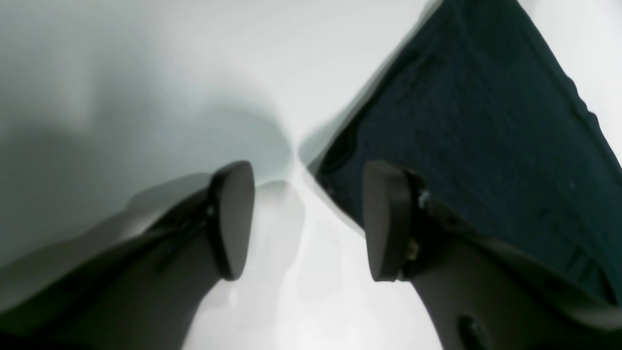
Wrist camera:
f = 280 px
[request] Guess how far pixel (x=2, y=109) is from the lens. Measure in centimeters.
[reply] 10.5 centimeters
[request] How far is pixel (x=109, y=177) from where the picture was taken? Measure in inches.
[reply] 4.5 inches
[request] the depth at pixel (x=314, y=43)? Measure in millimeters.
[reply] 169 millimeters
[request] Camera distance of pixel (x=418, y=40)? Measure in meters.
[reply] 0.208 meters
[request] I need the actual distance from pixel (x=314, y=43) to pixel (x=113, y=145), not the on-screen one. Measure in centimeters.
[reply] 12.0 centimeters
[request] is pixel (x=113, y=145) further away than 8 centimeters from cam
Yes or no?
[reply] yes
